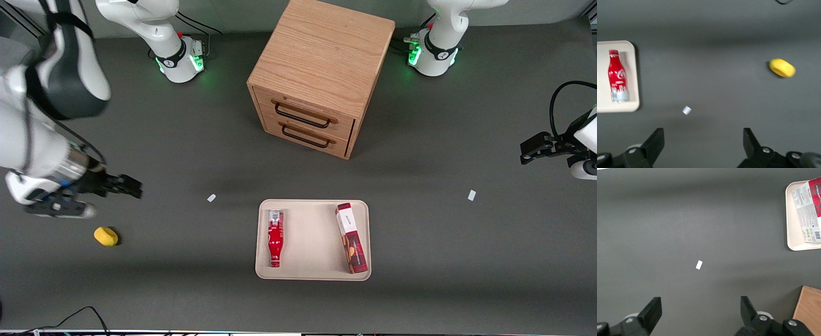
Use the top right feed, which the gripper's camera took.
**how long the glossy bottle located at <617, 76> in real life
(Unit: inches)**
7.6

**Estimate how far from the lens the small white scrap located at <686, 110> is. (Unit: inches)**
20.4

